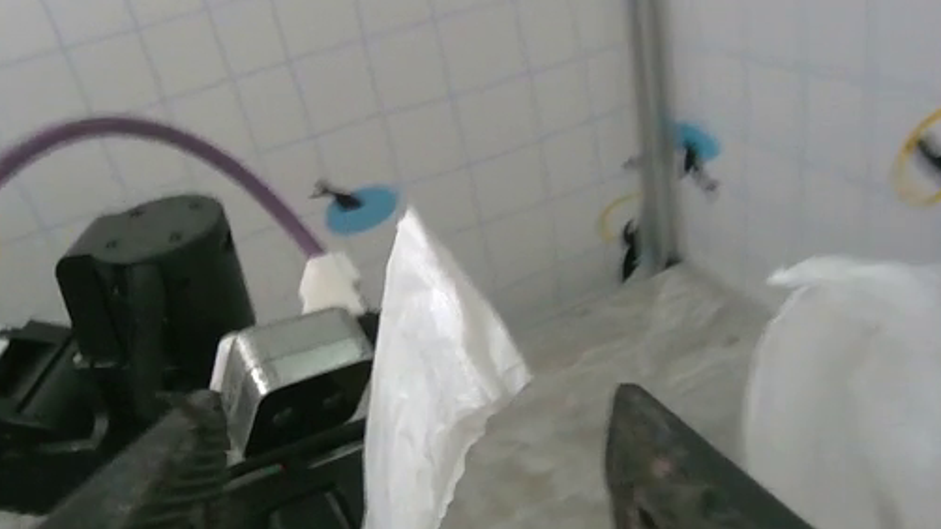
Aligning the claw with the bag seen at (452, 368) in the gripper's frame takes 0.8 centimeters right and 3.2 centimeters down.
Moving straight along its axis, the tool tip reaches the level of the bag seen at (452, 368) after 4.6 centimeters.
